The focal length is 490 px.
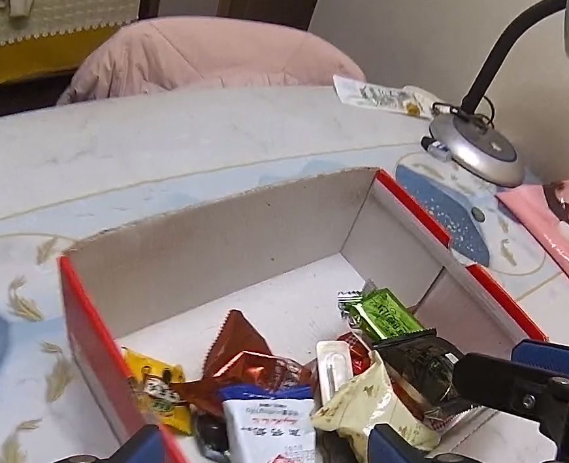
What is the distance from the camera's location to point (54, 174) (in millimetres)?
472

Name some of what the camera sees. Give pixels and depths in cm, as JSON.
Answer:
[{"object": "dark packet", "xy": [419, 369], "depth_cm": 30.1}, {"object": "cream wrapper", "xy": [363, 405], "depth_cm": 28.7}, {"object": "red-edged box", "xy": [89, 325], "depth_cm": 24.8}]

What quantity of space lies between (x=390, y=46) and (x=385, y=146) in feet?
1.67

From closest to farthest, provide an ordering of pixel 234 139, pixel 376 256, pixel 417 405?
pixel 417 405, pixel 376 256, pixel 234 139

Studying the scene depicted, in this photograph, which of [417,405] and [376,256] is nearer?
[417,405]

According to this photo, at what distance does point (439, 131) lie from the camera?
2.495ft

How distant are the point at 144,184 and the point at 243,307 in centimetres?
17.9

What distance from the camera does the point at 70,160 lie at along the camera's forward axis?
1.621ft

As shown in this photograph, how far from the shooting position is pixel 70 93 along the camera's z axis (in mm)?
792

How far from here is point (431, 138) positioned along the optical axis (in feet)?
2.41

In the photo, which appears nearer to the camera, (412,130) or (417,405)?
(417,405)

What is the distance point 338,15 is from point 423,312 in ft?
3.29

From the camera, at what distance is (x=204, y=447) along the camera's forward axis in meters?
0.30

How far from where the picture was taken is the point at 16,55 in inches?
64.14

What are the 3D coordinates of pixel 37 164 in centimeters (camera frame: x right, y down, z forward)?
(-26.2, -8.1, 47.8)

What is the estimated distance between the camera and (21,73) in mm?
1692

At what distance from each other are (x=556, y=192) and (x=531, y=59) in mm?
276

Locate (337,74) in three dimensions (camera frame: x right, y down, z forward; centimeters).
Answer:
(9.4, -28.1, 84.0)
